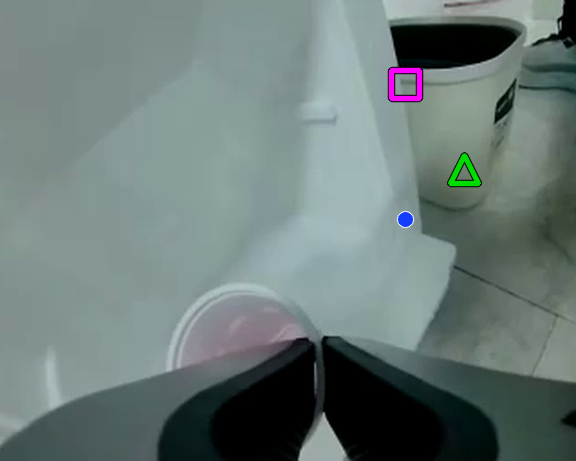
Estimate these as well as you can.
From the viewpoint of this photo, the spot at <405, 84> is 0.23m away.
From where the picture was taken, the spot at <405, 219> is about 0.26m away.
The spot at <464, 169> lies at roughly 0.29m from the camera.
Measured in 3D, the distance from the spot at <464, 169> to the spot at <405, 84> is 0.14m.
